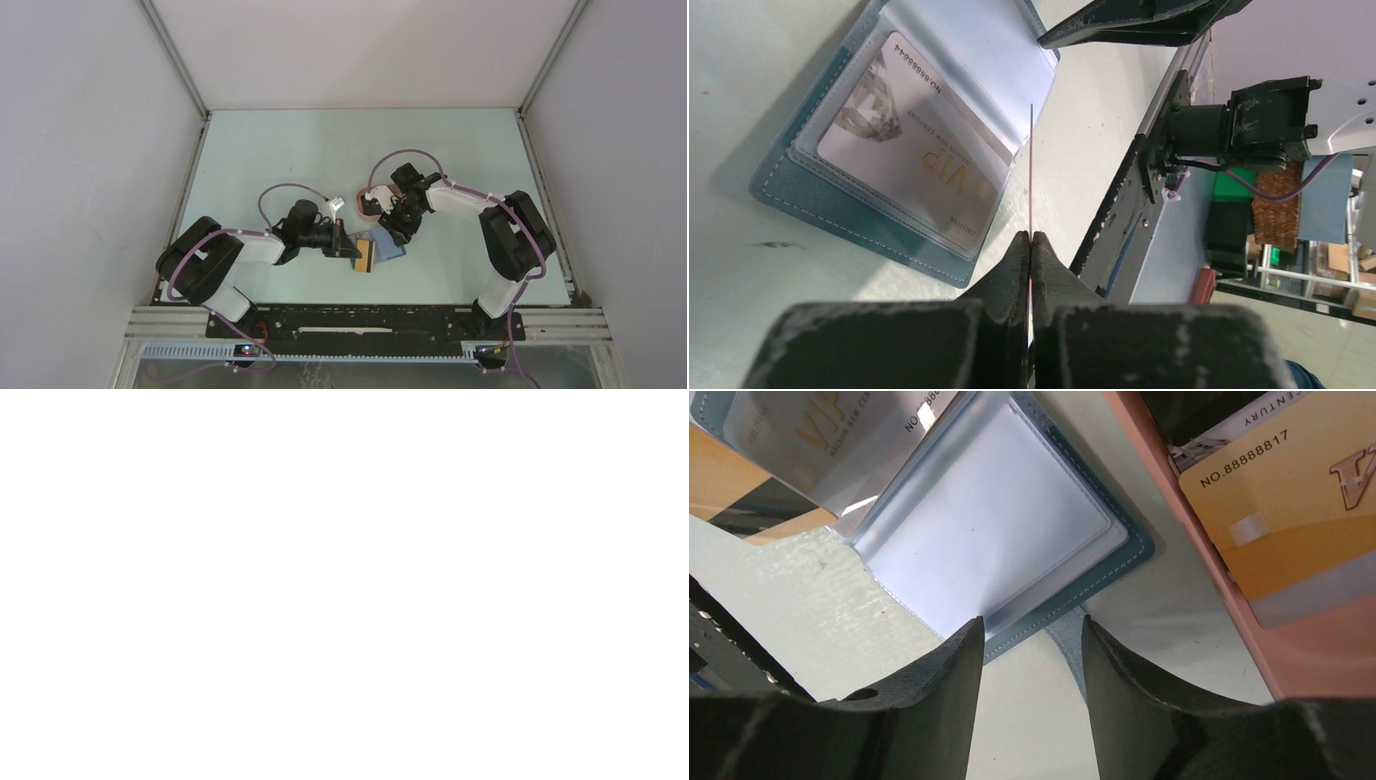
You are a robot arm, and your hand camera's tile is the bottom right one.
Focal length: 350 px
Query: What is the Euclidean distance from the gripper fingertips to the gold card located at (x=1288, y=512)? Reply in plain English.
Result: Around 9.9 cm, I'd say.
